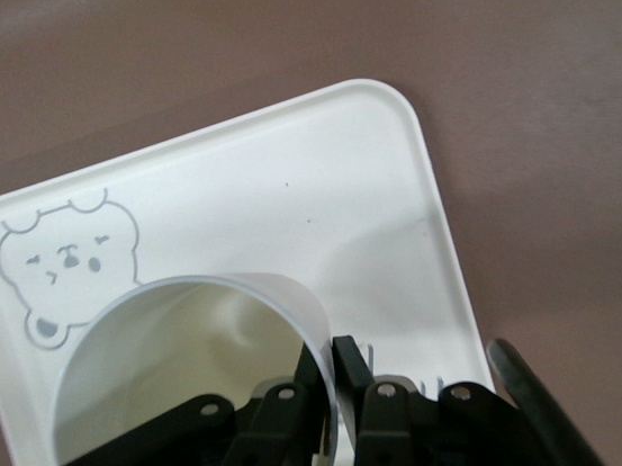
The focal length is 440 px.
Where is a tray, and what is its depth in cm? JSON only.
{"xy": [311, 189], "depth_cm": 25.4}
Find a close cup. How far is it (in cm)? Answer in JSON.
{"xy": [186, 337], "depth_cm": 18.1}
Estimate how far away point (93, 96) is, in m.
0.271
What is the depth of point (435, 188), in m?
0.238
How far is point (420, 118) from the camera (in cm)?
24.7
